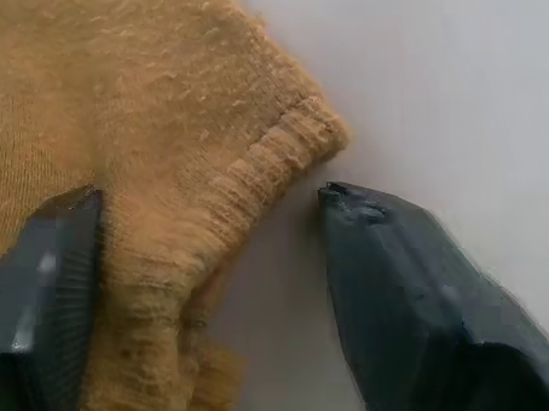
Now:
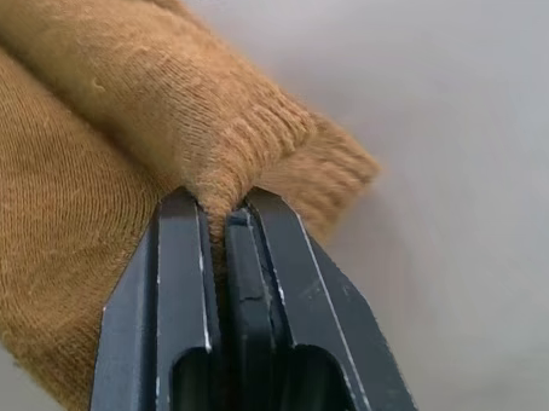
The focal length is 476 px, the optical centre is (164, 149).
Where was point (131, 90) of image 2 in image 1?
moved
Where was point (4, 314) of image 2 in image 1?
moved
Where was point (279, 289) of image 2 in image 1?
on the gripper
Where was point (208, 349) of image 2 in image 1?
on the gripper
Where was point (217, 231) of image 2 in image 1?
moved
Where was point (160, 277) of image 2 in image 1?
on the gripper
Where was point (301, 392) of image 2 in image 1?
on the gripper
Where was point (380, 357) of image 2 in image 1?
on the gripper
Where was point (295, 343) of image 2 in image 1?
on the gripper
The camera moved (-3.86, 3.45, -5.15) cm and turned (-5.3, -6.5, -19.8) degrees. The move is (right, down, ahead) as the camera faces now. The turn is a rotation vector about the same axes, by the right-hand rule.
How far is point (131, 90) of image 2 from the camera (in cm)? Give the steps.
Same point in image 1: it moved, so can't triangulate
Depth by eye ≈ 10.4 cm
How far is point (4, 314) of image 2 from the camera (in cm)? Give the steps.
Same point in image 1: it moved, so can't triangulate
Depth by eye ≈ 8.6 cm
